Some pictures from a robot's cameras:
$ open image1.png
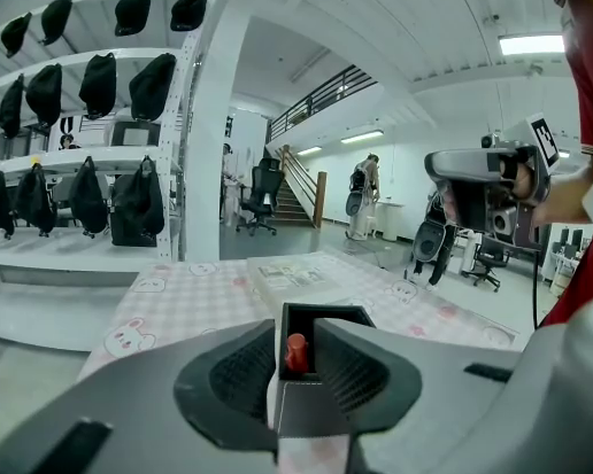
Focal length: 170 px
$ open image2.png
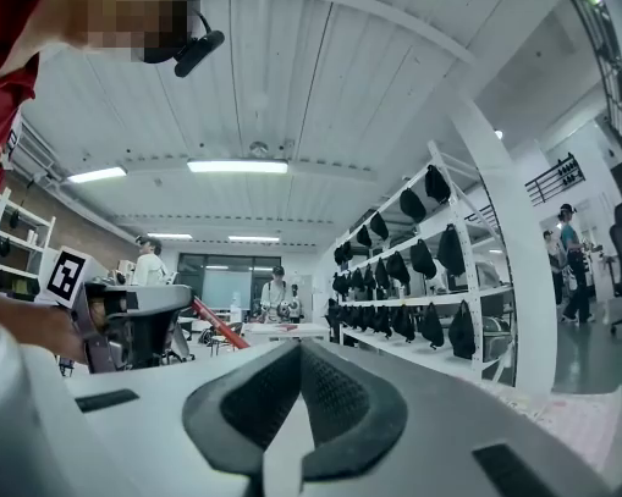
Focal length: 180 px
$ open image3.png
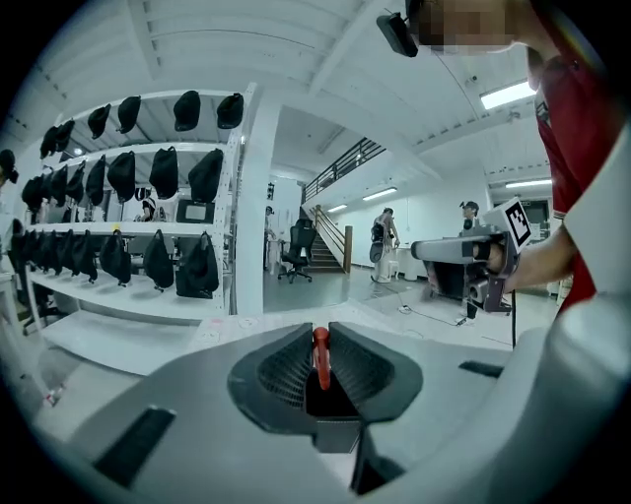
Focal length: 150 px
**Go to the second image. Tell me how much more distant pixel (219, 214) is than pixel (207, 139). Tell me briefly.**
Around 1.88 m, I think.

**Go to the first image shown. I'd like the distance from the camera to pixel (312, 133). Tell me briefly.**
I'd say 4.42 m.

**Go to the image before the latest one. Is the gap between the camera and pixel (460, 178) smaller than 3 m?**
yes

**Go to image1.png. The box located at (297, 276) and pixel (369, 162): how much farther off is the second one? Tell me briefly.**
About 2.38 m further away.

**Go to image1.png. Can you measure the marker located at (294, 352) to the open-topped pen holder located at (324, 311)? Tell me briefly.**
Best guess: 0.09 m.

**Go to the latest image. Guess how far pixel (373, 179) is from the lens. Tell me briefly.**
3.74 m from the camera.

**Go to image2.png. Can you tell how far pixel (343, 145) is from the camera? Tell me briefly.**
2.20 m, roughly.

